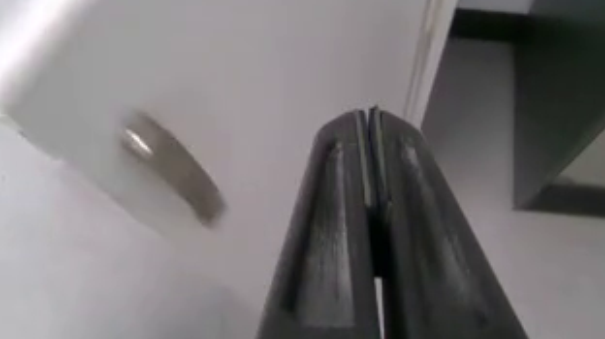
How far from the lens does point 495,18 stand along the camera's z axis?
3.470 feet

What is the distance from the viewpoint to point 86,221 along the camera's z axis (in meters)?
1.064

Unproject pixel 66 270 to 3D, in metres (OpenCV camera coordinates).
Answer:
(-0.383, 0.164, 1.047)

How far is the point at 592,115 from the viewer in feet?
2.244

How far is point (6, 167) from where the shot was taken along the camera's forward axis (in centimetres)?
109.9

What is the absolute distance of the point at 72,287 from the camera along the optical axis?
3.408 feet

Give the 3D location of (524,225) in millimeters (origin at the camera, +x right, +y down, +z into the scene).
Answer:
(362, 92, 1029)

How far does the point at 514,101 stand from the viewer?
3.496 ft

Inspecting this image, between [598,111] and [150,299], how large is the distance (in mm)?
715

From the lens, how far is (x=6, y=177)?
1.095m

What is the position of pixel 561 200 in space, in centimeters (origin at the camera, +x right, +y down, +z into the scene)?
(38.8, 4.6, 94.2)

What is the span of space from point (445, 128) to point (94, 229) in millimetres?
607

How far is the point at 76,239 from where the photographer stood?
1059 mm

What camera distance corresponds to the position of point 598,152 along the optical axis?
0.753 m
